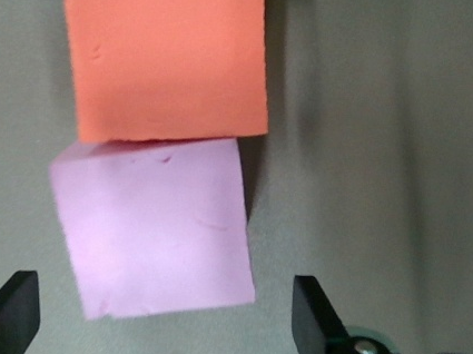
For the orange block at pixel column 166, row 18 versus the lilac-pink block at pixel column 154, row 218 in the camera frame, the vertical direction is up.
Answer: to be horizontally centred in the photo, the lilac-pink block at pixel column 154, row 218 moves right.
